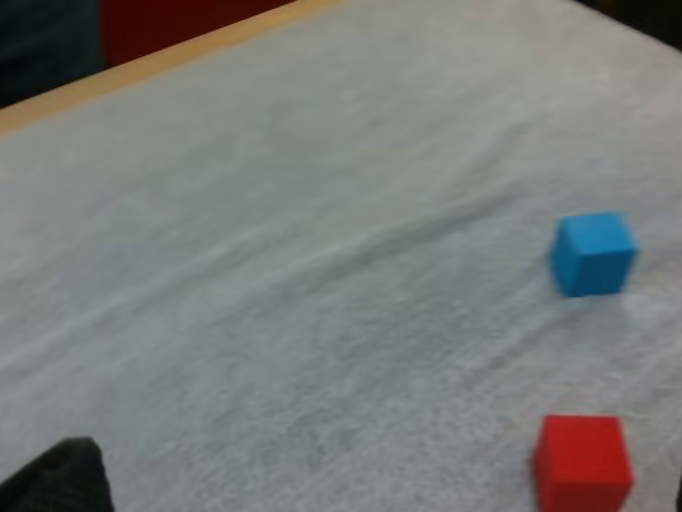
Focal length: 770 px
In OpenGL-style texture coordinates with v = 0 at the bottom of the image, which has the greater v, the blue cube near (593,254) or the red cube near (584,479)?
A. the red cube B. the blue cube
B

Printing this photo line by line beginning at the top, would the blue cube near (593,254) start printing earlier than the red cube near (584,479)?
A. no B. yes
B

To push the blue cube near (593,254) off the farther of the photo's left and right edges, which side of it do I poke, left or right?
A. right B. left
A

